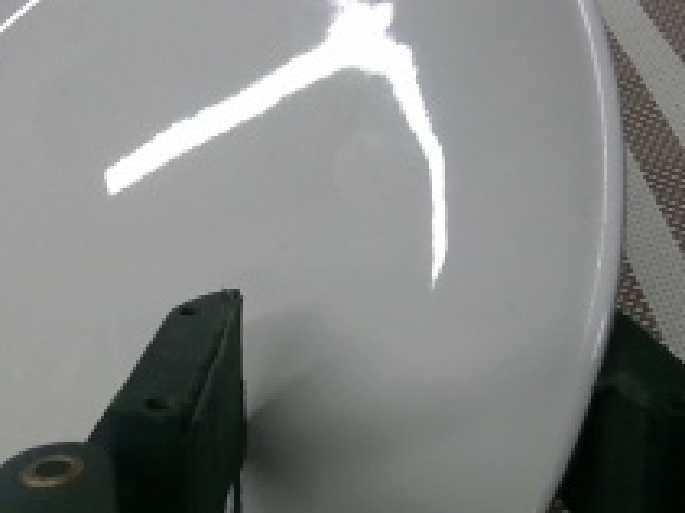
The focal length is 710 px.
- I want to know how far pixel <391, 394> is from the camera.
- about 8.7 centimetres
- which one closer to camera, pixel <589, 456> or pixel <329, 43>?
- pixel <589, 456>
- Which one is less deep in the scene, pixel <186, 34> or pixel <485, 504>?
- pixel <485, 504>
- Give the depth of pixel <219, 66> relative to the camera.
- about 14.2 centimetres
